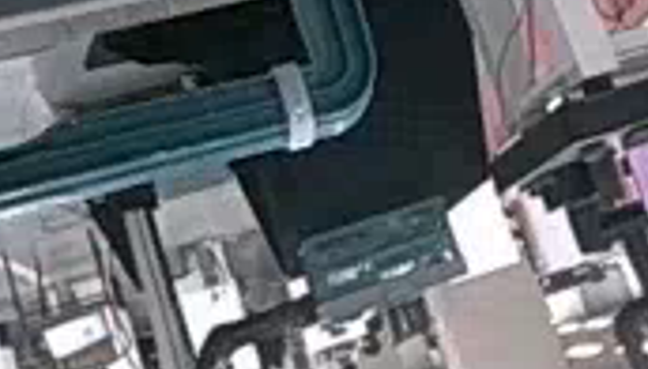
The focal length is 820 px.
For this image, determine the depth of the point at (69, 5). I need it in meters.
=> 0.32
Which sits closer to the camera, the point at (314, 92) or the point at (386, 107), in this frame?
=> point at (314, 92)
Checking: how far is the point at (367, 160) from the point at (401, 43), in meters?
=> 0.38
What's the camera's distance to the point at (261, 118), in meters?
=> 0.17
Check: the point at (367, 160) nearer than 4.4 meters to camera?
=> Yes
